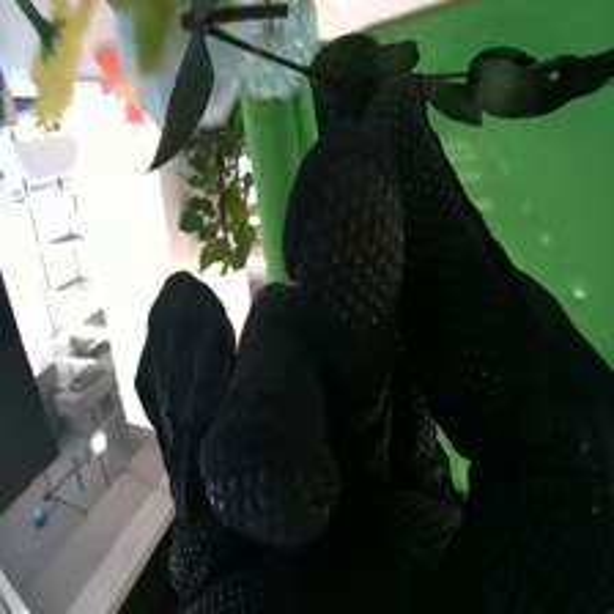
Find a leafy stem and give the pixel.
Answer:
[513, 86]

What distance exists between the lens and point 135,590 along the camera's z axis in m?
2.394

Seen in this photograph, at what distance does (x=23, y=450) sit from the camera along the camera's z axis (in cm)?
74.0

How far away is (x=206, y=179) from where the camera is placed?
2.758m

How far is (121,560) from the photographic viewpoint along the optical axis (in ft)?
8.300

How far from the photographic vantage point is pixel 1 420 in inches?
27.87

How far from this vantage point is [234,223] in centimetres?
286.9

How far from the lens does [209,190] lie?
9.163ft

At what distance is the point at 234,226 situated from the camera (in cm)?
287.3
